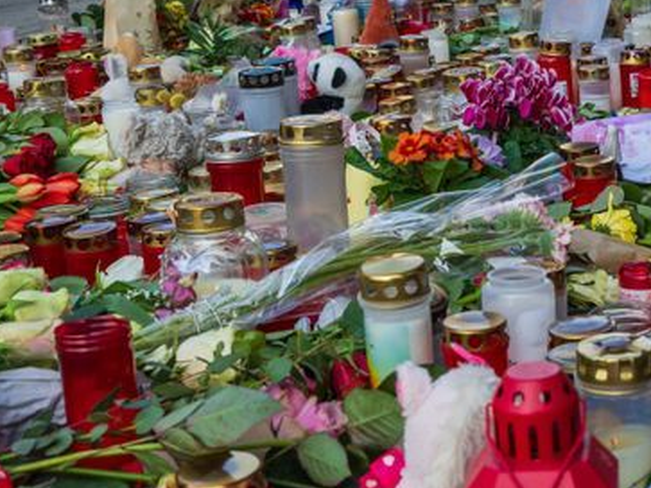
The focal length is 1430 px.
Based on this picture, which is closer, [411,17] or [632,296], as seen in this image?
[632,296]

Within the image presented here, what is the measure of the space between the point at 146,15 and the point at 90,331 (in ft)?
11.7

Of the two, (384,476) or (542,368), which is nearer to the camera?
(542,368)

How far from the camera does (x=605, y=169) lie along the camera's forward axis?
2.77 meters

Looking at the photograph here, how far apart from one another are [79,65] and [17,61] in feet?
0.88

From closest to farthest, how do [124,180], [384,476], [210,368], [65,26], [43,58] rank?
[384,476] < [210,368] < [124,180] < [43,58] < [65,26]

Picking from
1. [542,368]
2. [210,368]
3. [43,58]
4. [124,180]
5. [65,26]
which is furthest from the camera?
[65,26]

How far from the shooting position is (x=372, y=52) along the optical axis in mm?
4083

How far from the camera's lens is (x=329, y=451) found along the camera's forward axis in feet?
5.79

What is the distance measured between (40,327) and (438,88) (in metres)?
1.50

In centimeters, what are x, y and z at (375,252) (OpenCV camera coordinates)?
(8, 1, 233)

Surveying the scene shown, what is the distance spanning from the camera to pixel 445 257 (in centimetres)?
231

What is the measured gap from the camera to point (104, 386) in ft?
6.43

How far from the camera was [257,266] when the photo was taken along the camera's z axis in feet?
7.99

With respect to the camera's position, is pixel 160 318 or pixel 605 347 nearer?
pixel 605 347

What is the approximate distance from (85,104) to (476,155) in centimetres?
140

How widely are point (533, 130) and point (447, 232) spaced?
0.86m

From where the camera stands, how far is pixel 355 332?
2.05 meters

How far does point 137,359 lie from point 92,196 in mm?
1326

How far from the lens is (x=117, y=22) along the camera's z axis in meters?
5.35

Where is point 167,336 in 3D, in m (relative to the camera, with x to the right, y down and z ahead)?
(-0.22, 0.13, 2.18)

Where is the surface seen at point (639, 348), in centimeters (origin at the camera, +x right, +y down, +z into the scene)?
(34, 11, 153)

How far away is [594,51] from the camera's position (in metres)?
3.92
